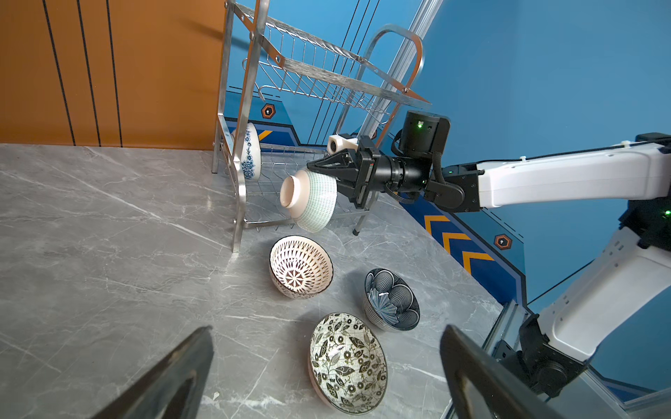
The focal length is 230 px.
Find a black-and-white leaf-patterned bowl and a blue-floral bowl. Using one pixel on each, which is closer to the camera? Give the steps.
Black-and-white leaf-patterned bowl: at (348, 362), depth ≈ 35.5 cm
Blue-floral bowl: at (390, 301), depth ≈ 46.6 cm
Comparison: 35.5 < 46.6
Answer: black-and-white leaf-patterned bowl
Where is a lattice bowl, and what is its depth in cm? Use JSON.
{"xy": [301, 266], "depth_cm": 44.3}
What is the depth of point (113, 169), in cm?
44.6
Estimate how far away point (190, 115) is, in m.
0.575
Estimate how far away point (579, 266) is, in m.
0.581
